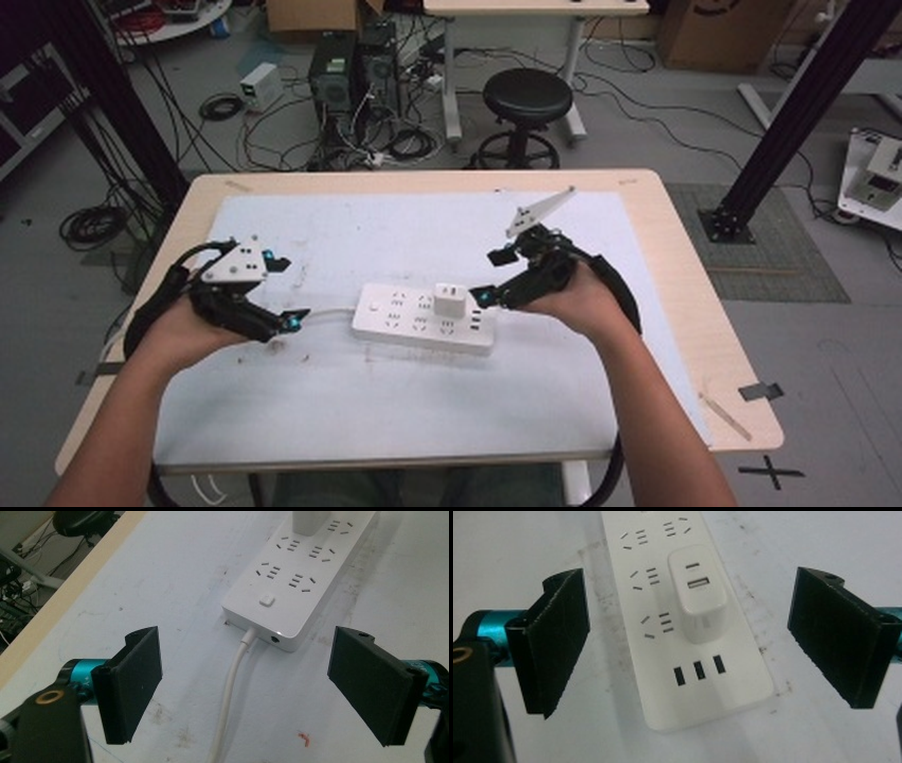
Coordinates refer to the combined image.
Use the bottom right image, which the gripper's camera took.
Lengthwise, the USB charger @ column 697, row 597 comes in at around 6.3cm.
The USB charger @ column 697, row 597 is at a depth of 16.4cm.
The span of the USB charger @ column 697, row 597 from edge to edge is 2.6cm.
